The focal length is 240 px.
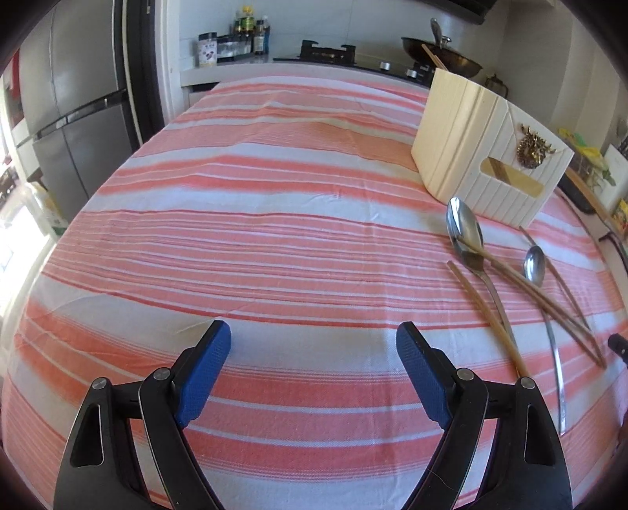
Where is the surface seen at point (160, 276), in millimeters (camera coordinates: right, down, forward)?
(-97, 11, 133)

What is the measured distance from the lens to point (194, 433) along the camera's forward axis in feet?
0.270

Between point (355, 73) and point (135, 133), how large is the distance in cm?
66.9

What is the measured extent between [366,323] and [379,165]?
183 mm

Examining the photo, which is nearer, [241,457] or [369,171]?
[241,457]

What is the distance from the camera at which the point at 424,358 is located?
0.082m

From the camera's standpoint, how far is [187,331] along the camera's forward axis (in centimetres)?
11.5

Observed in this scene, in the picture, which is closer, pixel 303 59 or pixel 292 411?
pixel 292 411

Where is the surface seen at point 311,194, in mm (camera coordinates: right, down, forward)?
(-1, -53, 194)

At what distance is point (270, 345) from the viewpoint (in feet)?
0.384

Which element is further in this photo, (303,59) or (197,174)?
(303,59)

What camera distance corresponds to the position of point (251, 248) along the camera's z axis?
0.155 metres

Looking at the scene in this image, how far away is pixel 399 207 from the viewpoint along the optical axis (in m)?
0.198

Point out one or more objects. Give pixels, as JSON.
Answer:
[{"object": "steel fridge", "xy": [74, 114]}]

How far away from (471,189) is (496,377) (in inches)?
6.71

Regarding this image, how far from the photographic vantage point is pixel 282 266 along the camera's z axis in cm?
14.8

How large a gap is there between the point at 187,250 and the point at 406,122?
1.340 feet

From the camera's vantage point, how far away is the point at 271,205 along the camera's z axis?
182 mm
